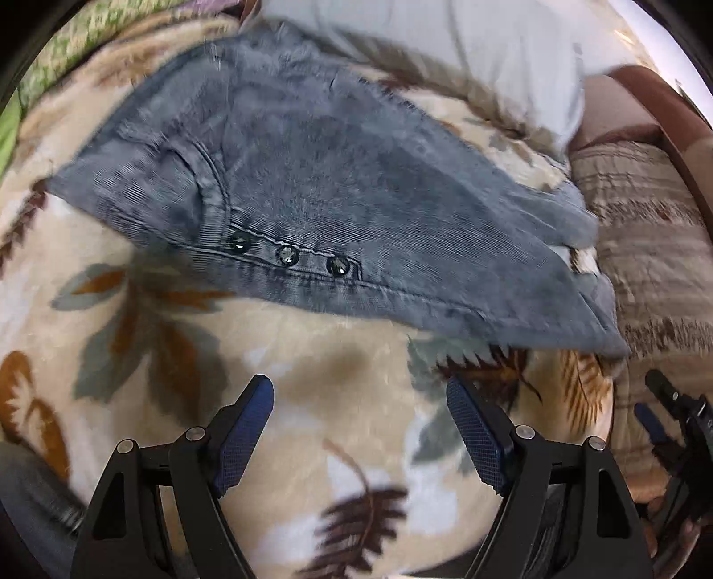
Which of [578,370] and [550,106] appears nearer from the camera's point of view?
[578,370]

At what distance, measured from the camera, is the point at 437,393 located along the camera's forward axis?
0.711 feet

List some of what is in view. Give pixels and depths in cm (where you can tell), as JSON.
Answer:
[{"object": "blanket", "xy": [338, 392], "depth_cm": 19.3}, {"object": "pants", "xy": [338, 187]}]

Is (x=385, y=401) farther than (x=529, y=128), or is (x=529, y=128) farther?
(x=529, y=128)

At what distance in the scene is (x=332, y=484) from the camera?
0.17 meters

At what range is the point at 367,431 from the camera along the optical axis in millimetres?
190

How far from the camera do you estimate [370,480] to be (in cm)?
17.8

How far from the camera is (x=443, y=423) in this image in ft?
0.69

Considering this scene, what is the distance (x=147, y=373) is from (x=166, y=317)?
4.3cm

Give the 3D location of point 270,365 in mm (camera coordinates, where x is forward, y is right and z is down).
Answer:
(182, -62, 43)

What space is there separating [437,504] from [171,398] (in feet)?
0.75

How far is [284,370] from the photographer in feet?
0.60

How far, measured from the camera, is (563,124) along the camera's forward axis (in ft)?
1.23

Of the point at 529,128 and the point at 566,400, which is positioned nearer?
the point at 566,400

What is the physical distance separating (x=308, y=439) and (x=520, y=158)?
56.2cm

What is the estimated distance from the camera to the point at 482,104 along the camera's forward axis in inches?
14.08

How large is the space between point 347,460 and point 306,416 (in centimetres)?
4.5

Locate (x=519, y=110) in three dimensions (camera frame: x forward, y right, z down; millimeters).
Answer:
(350, 292, -355)
